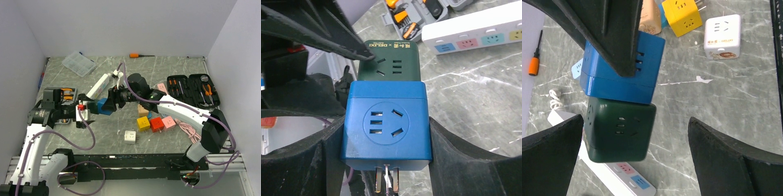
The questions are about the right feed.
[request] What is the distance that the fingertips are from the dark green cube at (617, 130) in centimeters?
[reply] 1.8 centimeters.
